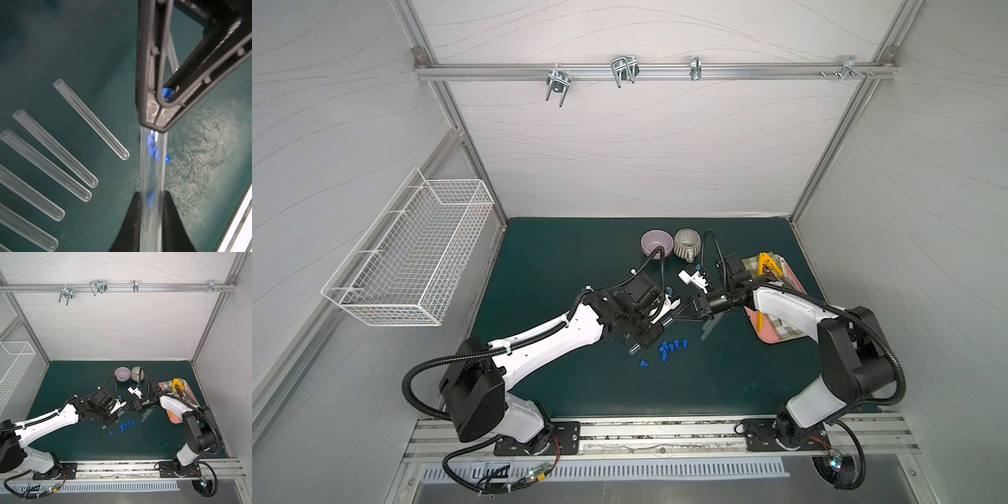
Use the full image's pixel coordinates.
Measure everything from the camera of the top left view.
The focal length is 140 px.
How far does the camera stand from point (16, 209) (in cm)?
23.2

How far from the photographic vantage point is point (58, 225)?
0.739 ft

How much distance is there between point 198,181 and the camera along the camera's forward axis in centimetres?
20.9

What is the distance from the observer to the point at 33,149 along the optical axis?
0.234m

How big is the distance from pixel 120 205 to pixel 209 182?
143mm

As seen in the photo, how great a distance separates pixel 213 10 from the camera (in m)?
0.054

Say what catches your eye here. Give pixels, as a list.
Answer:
- clear round-bottomed test tube (152, 163)

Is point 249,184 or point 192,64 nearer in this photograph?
point 192,64

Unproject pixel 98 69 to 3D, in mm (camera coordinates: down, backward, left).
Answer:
(-84, -233, 40)

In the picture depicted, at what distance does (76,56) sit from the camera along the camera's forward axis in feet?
0.778

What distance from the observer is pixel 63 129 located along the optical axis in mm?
232

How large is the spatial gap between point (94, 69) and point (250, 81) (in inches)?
10.41

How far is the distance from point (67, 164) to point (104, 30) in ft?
0.669

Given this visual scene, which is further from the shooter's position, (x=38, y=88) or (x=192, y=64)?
(x=38, y=88)

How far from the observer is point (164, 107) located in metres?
0.069

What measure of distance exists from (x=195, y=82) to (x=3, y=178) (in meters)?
0.281

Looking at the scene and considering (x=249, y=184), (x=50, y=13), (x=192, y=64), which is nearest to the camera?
(x=192, y=64)

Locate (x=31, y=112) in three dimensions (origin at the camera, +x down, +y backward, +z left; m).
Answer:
(-0.019, -0.238, 0.136)
